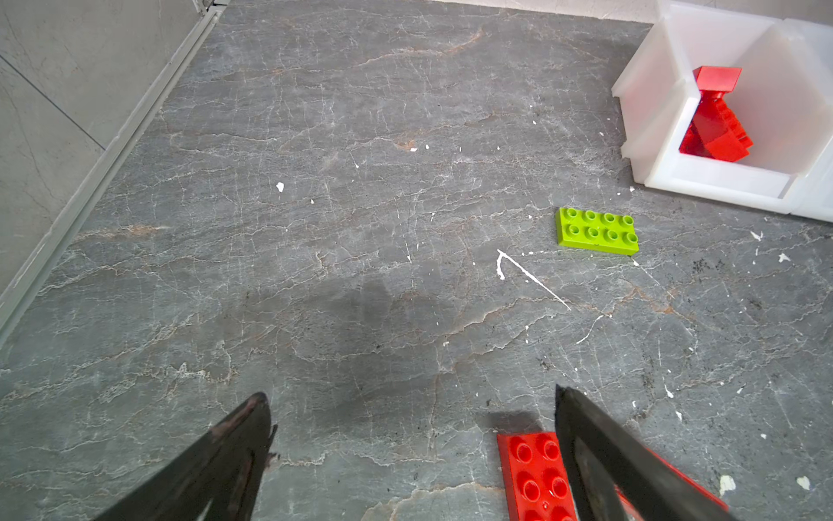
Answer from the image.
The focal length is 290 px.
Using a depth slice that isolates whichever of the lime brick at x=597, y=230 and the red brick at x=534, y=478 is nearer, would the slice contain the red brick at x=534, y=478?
yes
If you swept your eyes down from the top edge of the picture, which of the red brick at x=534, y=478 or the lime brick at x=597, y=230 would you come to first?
the lime brick
